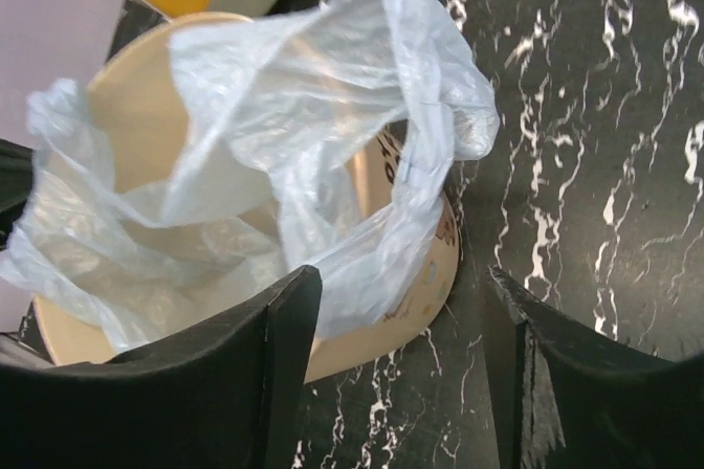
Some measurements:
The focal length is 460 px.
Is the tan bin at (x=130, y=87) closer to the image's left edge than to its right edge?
Yes
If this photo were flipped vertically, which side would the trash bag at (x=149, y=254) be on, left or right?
Left
